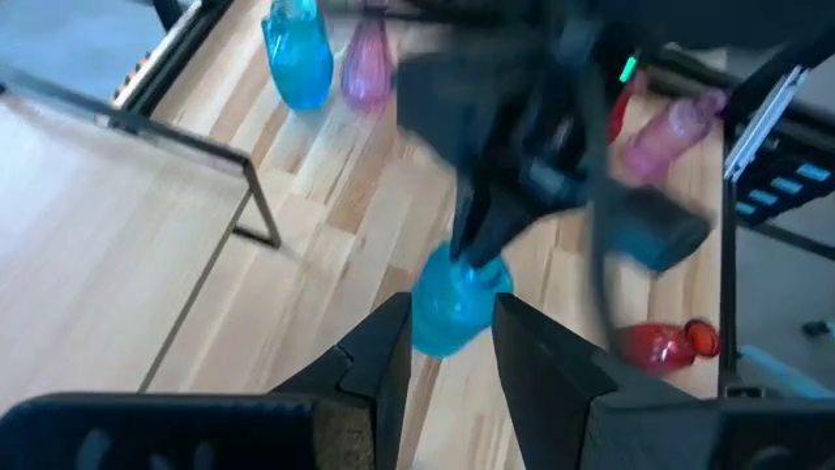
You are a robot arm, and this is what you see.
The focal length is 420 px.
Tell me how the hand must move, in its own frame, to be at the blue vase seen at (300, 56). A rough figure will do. 14 cm to the left, 8 cm up, 39 cm forward
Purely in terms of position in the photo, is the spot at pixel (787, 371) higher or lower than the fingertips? lower
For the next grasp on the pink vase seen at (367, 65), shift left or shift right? left
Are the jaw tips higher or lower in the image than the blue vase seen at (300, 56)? lower
